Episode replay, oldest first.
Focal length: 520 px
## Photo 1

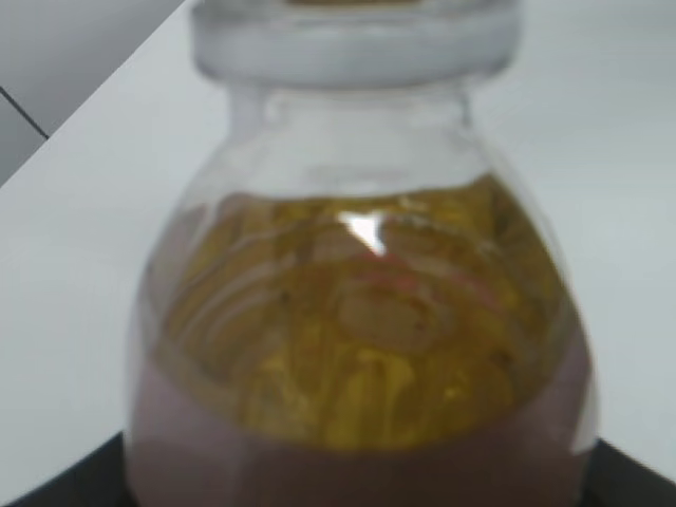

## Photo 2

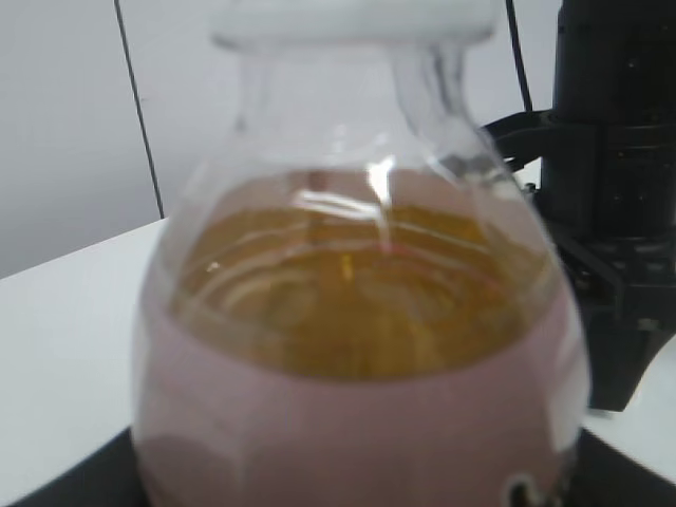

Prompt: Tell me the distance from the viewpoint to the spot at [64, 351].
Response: 30 centimeters

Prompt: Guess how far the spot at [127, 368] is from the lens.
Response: 29 centimeters

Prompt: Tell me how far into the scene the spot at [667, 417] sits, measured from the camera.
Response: 24 centimeters

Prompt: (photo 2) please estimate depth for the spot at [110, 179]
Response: 49 centimeters

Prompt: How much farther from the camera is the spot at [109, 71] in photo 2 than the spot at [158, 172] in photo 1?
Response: 7 centimeters

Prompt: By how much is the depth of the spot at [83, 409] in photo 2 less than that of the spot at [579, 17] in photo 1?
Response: 7 centimeters

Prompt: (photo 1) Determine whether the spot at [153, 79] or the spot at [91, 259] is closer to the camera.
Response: the spot at [91, 259]

